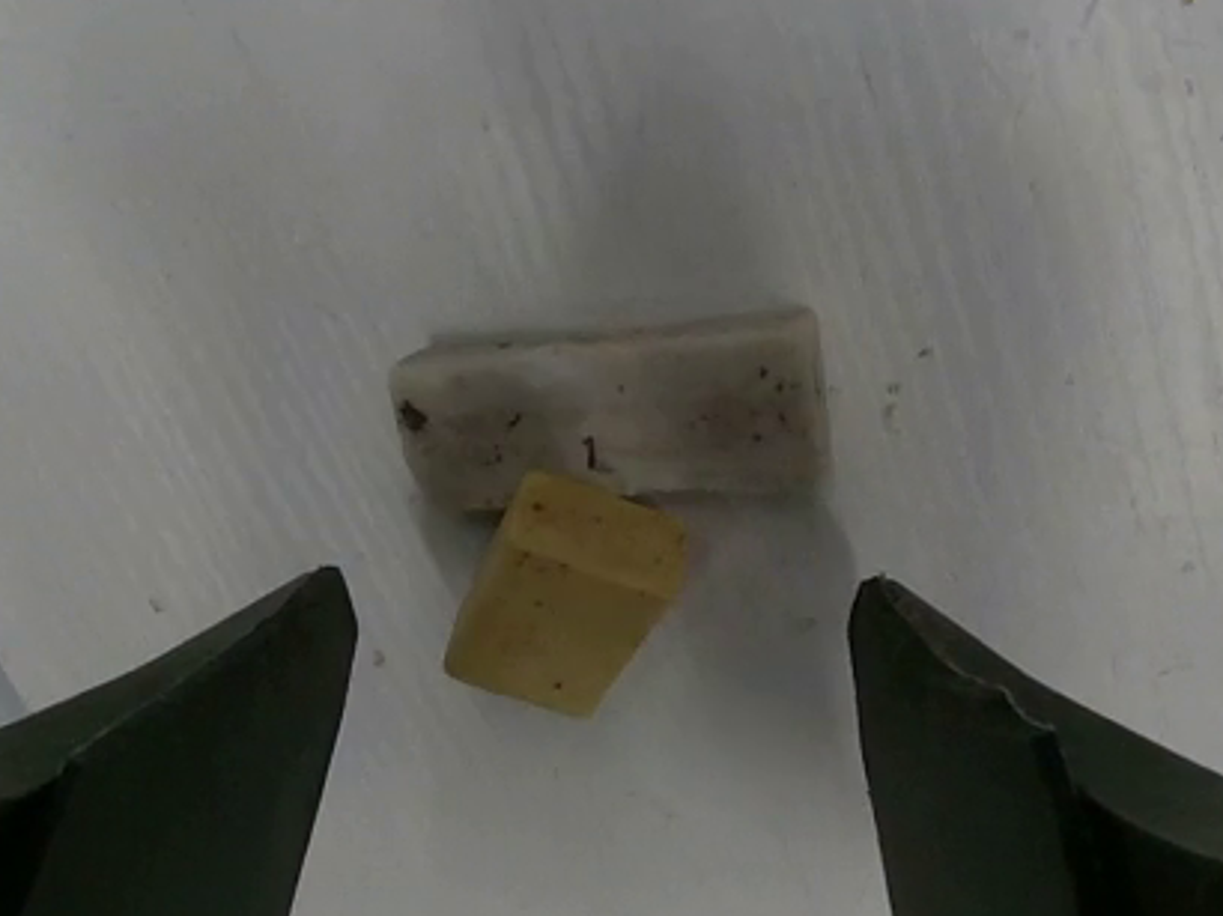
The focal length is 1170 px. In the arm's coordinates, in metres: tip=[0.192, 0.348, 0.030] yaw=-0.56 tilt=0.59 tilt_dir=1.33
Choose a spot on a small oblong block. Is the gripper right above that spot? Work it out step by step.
Small oblong block: pixel (612, 407)
Spot straight below the gripper: (598, 604)
Offset right in the picture ~ 0.002 m
Offset up in the picture ~ 0.026 m
Picture right, in the arm's axes = (cos(yaw), sin(yaw)) = (cos(-0.56), sin(-0.56)) = (0.847, -0.531)
Picture up, in the arm's axes = (-sin(yaw), cos(yaw)) = (0.531, 0.847)
Move = offset right * picture right + offset up * picture up = 0.002 * (0.847, -0.531) + 0.026 * (0.531, 0.847) = (0.015, 0.021) m
Goal = tip + move = (0.192, 0.348) + (0.015, 0.021) = (0.207, 0.369) m
Length of the move = sqrt(0.015**2 + 0.021**2) = 0.026 m
Lined up (within 0.02 m)? 0.026 >= 0.02, so no
